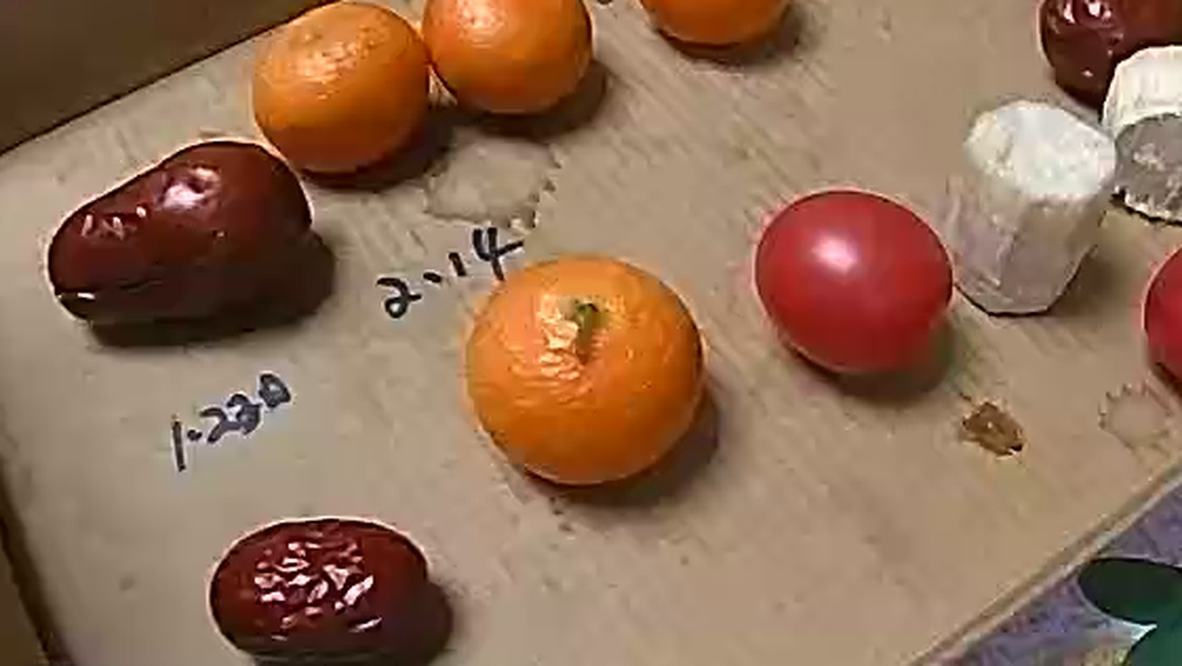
<question>If you removed whichever of the red tomato located at [858, 281] or the red date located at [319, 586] is further right in the image, which would remain?</question>
<answer>the red date</answer>
<question>Which of the red tomato located at [858, 281] or the red date would a wiper moving upward from the image's bottom border reach sooner?</question>
<answer>the red date</answer>
<question>Which vertical edge of the picture, left or right, is furthest from the red date?</question>
<answer>right</answer>
<question>If a crop mistakenly cut the red tomato located at [858, 281] out of the photo, which half was removed, right or left?</question>
<answer>right</answer>
<question>Reading the image line by line, starting at the top like a page of text, which of the red date or the red tomato located at [858, 281] comes later?</question>
<answer>the red date</answer>
